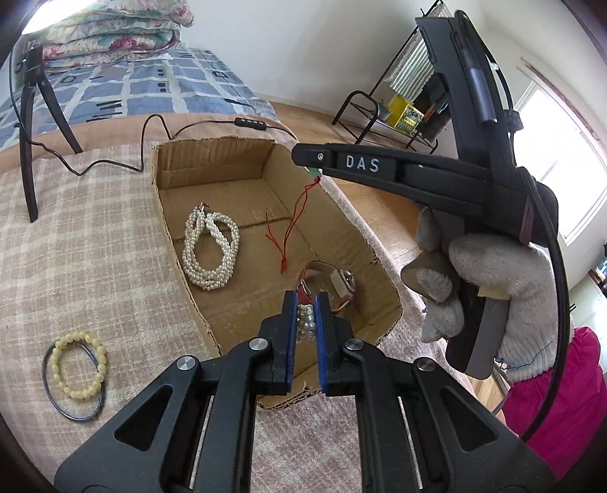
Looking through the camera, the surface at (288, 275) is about 242 mm away.
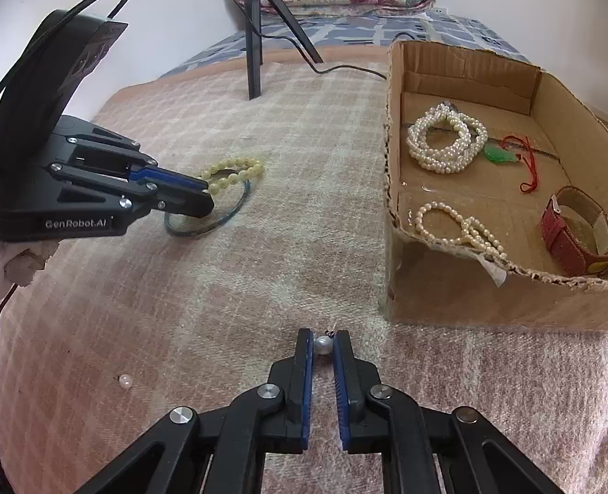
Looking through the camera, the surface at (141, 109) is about 397 mm away.
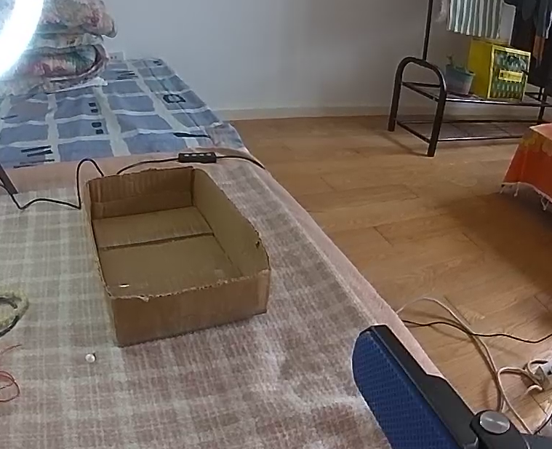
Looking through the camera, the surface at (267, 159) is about 1677 mm away.
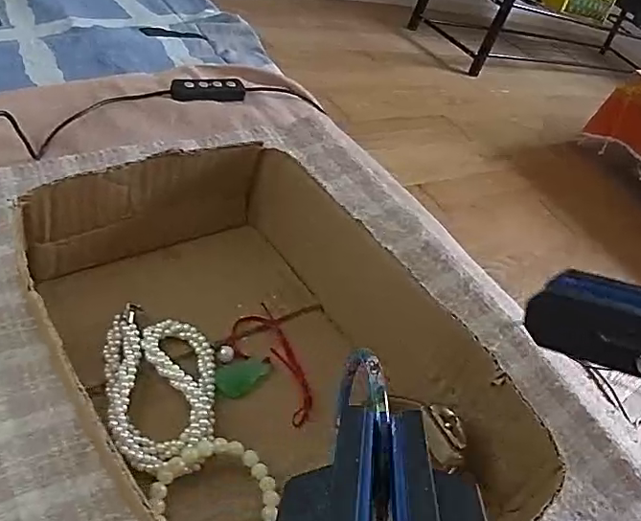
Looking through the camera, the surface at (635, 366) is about 135 mm away.
